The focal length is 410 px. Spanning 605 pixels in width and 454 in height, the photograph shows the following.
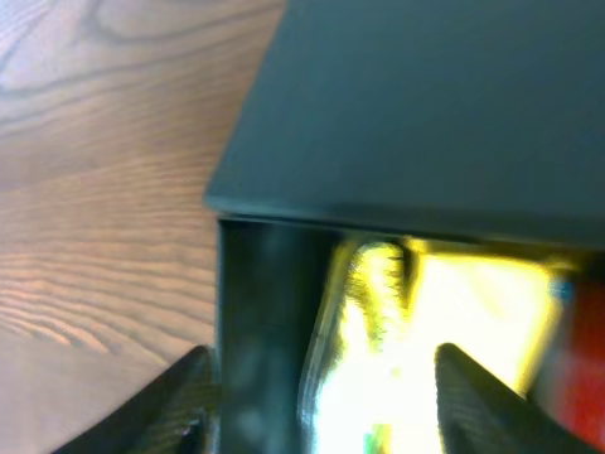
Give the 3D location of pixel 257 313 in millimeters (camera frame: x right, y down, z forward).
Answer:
(-15, 29, 136)

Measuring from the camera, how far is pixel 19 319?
0.41 metres

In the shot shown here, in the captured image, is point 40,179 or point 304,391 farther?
point 40,179

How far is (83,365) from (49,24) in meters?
0.29

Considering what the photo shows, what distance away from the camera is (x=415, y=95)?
0.316ft

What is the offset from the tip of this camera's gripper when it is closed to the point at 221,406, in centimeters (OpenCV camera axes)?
(-2.9, 2.2, 3.4)

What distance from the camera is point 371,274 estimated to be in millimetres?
137

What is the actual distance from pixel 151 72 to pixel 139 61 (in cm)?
1.8

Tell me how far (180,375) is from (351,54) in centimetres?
9.3

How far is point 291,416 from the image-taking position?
5.81 inches

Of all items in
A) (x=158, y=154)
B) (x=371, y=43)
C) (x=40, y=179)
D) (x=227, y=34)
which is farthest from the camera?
(x=40, y=179)

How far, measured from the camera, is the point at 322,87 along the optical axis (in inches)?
4.54

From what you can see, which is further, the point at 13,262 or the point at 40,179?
the point at 13,262

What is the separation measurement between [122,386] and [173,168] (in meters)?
0.17

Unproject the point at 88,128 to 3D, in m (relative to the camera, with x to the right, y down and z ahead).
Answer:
(-0.165, -0.077, 0.322)

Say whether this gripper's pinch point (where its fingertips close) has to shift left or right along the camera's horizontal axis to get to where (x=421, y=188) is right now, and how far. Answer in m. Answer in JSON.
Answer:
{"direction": "right", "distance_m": 0.022}

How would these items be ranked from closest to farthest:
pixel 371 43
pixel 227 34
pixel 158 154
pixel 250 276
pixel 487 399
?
pixel 487 399
pixel 371 43
pixel 250 276
pixel 227 34
pixel 158 154

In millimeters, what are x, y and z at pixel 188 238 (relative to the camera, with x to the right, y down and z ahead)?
(-70, 7, 257)

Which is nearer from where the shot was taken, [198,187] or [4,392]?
[198,187]

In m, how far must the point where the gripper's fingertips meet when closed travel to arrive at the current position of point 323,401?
0.05

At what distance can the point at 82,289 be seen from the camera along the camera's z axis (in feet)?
1.11

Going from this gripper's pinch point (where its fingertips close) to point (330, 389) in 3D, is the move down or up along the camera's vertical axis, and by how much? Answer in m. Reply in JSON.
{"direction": "down", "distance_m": 0.021}

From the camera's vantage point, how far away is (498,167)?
7.8 centimetres

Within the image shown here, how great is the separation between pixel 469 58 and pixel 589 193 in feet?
0.14

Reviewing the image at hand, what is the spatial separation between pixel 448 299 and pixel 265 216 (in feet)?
0.22

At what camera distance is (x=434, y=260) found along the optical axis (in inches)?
5.29

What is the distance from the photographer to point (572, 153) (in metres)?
0.07
